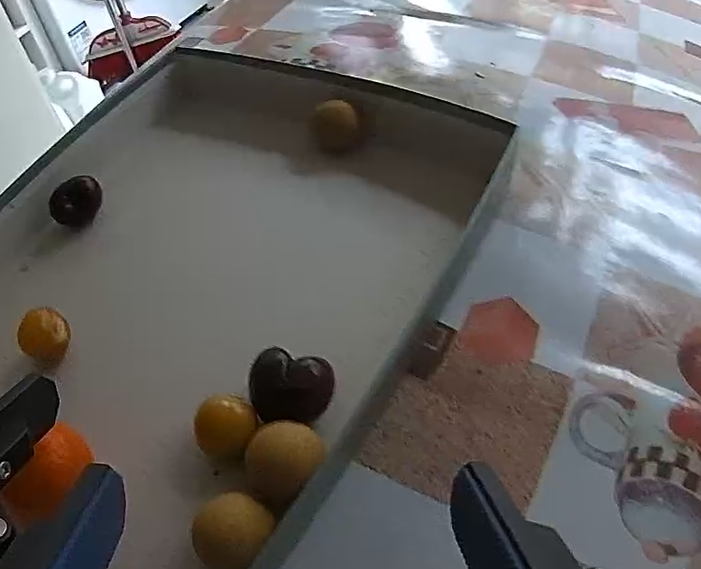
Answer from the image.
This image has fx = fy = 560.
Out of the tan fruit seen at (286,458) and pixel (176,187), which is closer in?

the tan fruit seen at (286,458)

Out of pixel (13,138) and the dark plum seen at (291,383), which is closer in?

the dark plum seen at (291,383)

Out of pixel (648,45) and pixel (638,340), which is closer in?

pixel (638,340)

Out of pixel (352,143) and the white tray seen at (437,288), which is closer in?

the white tray seen at (437,288)

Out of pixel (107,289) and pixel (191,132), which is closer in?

pixel (107,289)

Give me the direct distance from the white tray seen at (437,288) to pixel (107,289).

about 0.144 m

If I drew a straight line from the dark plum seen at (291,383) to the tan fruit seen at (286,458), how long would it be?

about 0.026 m

